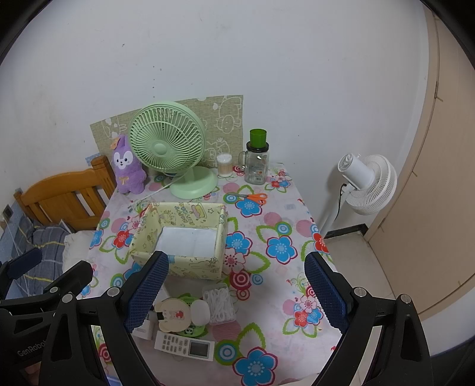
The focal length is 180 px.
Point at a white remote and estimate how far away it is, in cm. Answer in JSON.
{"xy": [177, 345], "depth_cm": 26.3}
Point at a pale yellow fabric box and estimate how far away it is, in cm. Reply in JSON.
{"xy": [187, 215], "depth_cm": 45.4}
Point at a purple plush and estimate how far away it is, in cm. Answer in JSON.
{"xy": [131, 176], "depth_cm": 57.8}
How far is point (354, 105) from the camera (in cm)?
58.6
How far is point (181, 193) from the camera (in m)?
0.599
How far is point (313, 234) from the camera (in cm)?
47.3
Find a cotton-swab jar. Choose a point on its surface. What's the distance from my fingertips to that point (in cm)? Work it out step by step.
Where the fingertips would meet: pixel (237, 253), depth ≈ 12.9 cm
Cotton-swab jar: pixel (225, 160), depth ≈ 63.1 cm
Forward = object depth − fingertip depth = 63.1 − 12.9 = 50.2 cm
Right of the fingertips ≈ -4.0 cm
Down from the fingertips ≈ -18.8 cm
Total distance = √(forward² + right² + down²) = √(50.2² + (-4.0)² + (-18.8)²) = 53.8 cm
